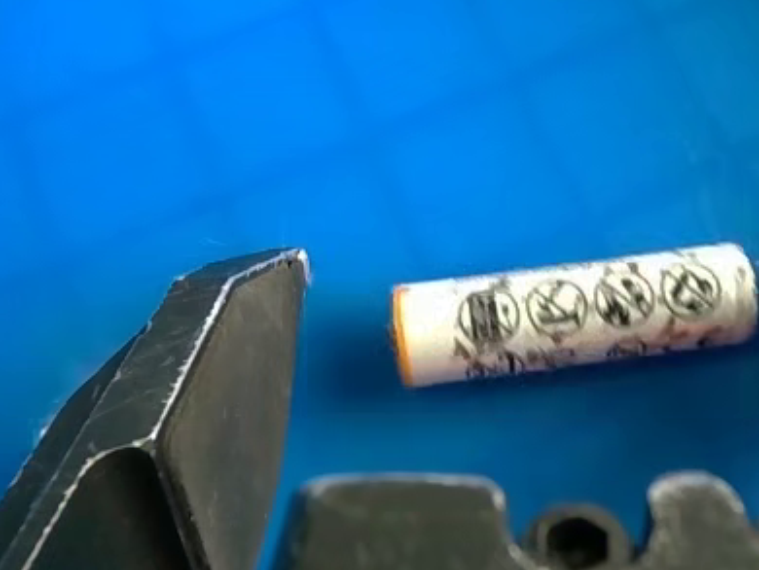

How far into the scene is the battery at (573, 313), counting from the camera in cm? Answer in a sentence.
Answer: From the lens, the battery at (573, 313) is about 10 cm away.
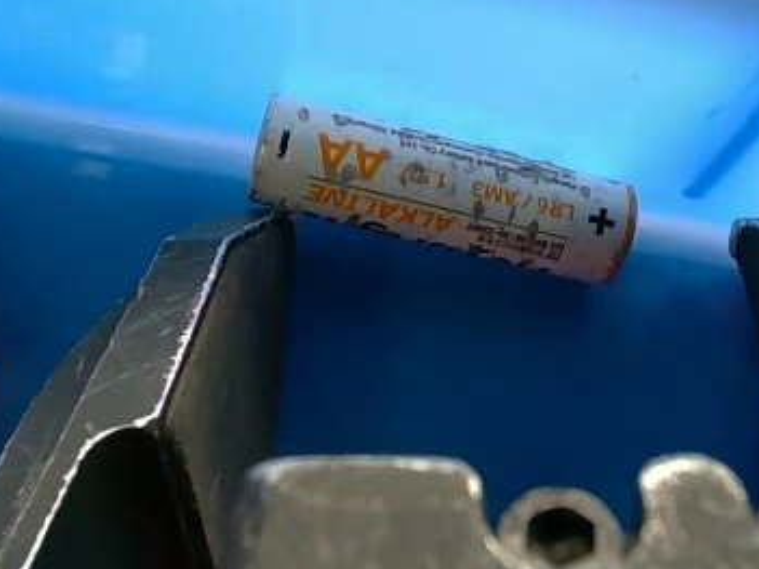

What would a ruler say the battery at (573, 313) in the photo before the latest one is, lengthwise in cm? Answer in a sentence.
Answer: The length of the battery at (573, 313) in the photo before the latest one is about 5 cm.
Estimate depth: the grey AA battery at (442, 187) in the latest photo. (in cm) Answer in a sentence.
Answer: In camera coordinates, the grey AA battery at (442, 187) in the latest photo has a depth of 10 cm.
